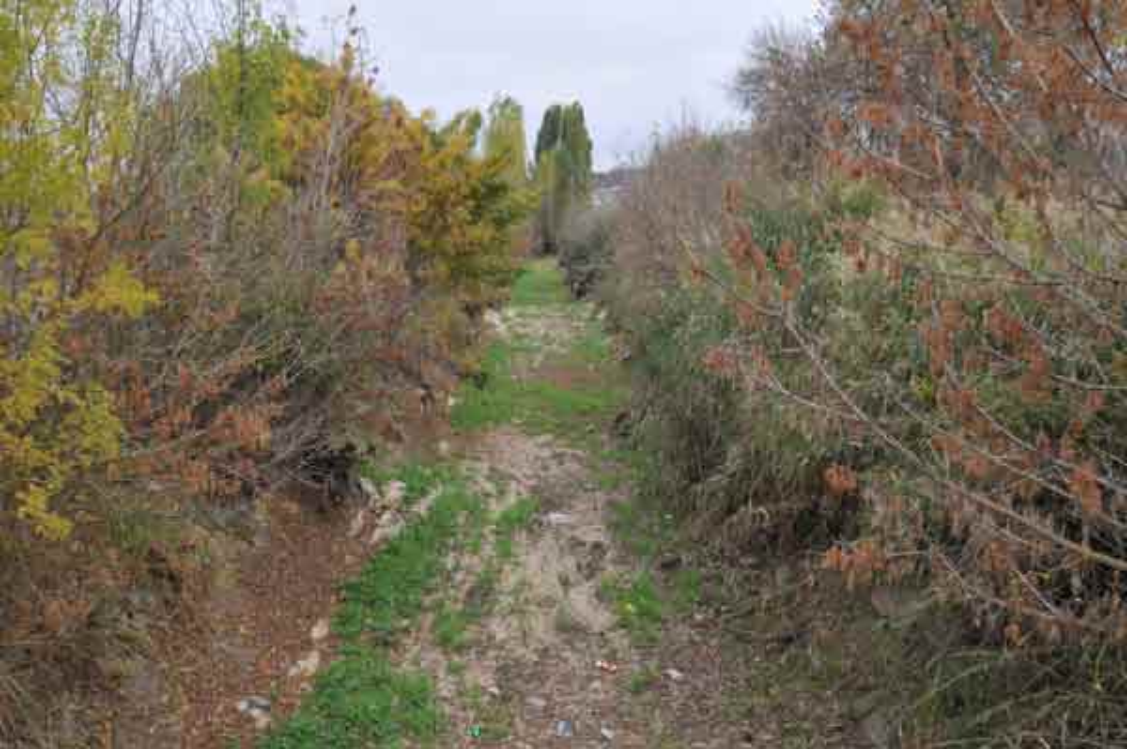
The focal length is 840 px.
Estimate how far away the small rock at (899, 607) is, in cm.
393.6
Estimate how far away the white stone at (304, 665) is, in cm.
454.3
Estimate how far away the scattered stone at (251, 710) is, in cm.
408.6
